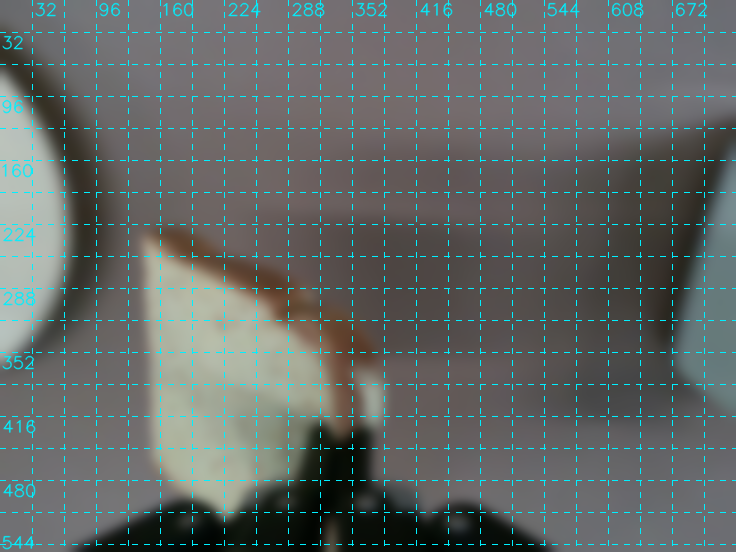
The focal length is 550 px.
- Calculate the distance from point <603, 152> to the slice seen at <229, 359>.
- Around 37.3 centimeters
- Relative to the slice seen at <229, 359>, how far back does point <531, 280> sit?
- Around 29.7 centimeters
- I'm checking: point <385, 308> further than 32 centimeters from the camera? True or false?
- True
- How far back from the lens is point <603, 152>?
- Around 43.5 centimeters
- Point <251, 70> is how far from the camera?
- Around 38.5 centimeters
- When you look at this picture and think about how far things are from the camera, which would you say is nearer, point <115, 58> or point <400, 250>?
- Point <115, 58>
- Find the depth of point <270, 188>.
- Around 41.6 centimeters
